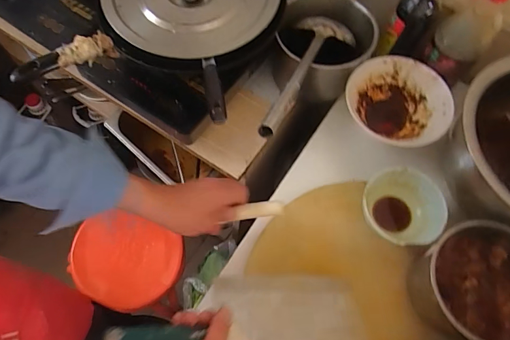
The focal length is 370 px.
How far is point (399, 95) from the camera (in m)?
0.614
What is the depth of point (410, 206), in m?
0.536
